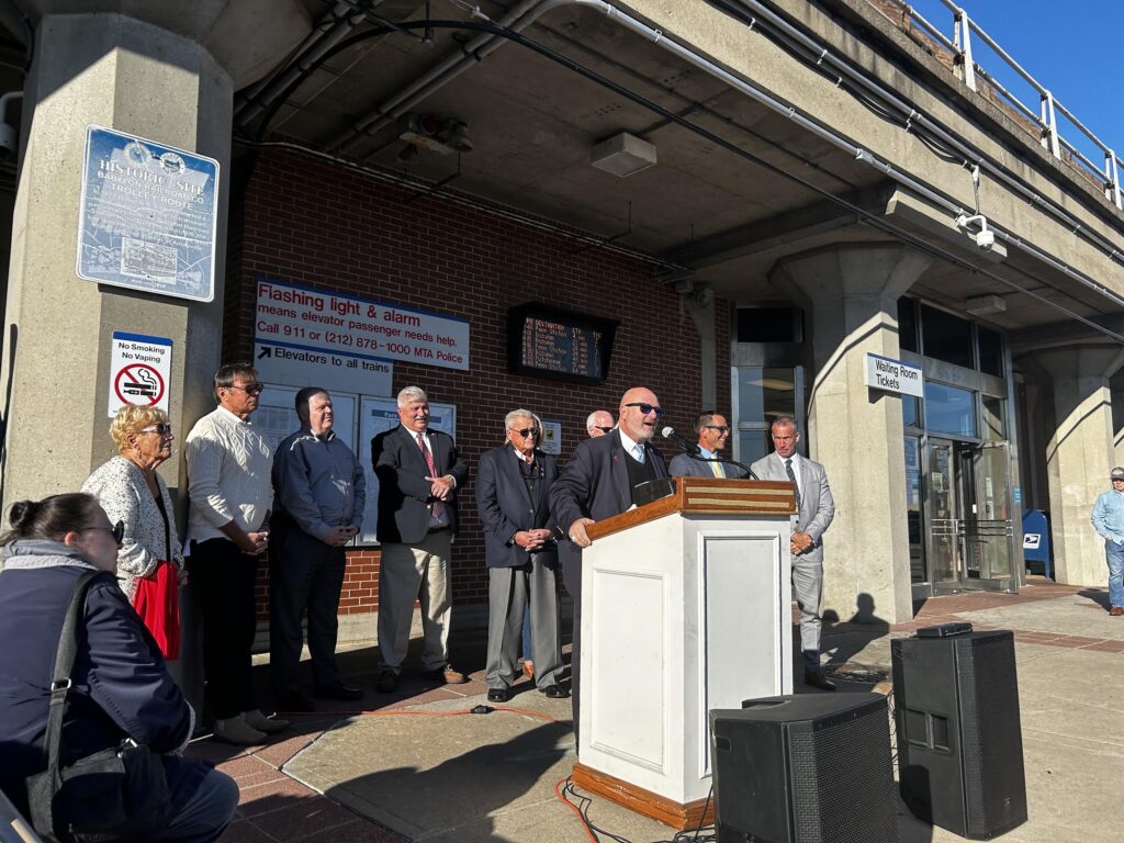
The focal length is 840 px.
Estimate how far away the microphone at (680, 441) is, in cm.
347.3
